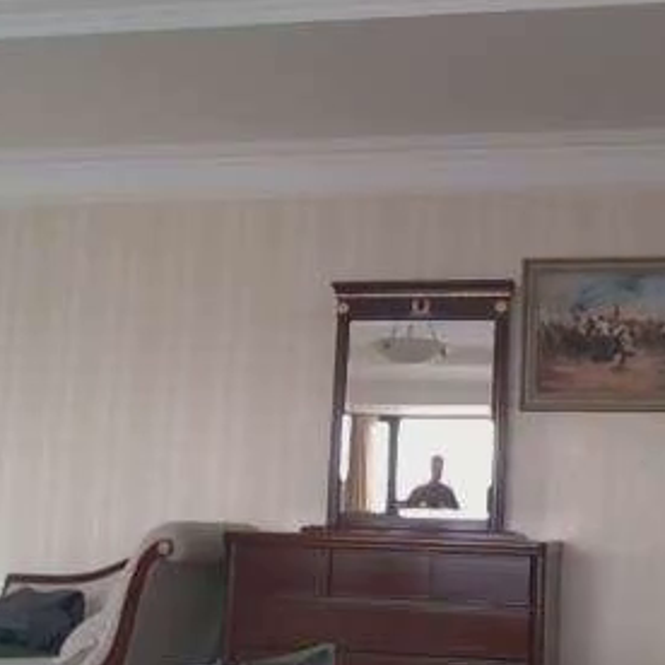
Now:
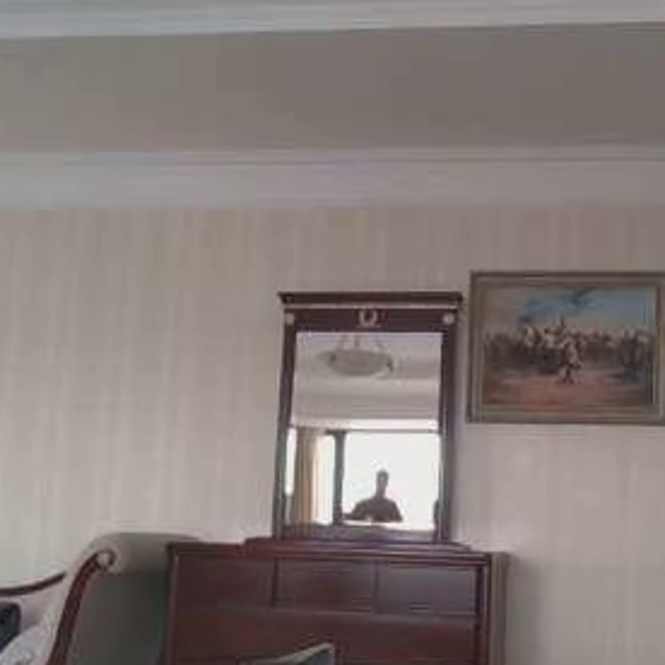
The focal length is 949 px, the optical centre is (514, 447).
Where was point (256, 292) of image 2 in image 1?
[310, 282]
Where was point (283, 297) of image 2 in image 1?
[336, 287]
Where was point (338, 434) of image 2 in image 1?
[393, 420]
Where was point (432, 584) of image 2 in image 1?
[486, 573]
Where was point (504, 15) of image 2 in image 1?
out of view
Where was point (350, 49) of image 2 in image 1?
[401, 37]
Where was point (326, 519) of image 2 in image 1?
[381, 506]
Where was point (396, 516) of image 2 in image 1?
[452, 503]
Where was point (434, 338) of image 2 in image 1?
[487, 326]
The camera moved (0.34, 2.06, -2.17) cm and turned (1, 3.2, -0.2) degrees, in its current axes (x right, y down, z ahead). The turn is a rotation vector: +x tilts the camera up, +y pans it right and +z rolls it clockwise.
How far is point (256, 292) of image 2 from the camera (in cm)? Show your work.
In image 1: (310, 282)
Lens distortion: small
Corrected for the turn = (310, 282) rotated by (-1, -3.2, 0.2) degrees = (255, 296)
Parallax in y = 296 - 292 = 4 px, too small to triangulate
Depth by eye ≈ 390.4 cm
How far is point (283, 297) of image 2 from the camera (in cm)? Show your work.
In image 1: (336, 287)
Lens distortion: small
Corrected for the turn = (336, 287) rotated by (-1, -3.2, 0.2) degrees = (282, 301)
Parallax in y = 301 - 297 = 4 px, too small to triangulate
Depth by eye ≈ 377.5 cm
